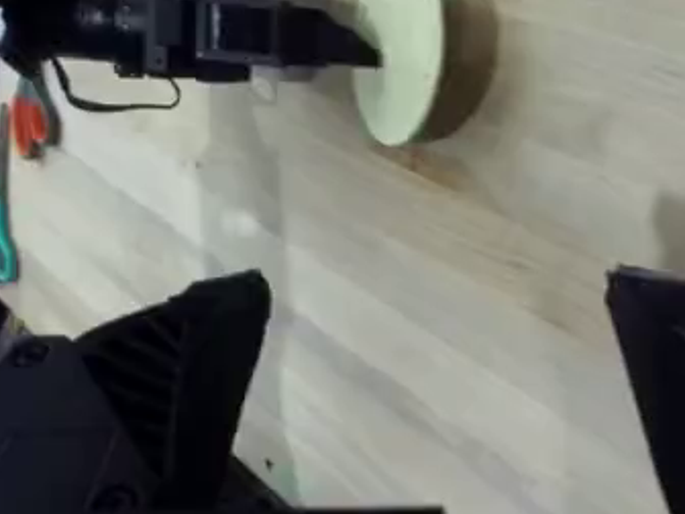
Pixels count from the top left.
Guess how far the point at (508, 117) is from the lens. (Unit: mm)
409 mm
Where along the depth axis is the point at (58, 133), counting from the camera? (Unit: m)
0.783 m
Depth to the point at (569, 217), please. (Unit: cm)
38.9 cm
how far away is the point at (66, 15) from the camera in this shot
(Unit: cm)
46.8 cm
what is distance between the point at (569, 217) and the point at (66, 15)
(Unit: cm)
32.2 cm
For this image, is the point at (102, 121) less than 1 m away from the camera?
yes
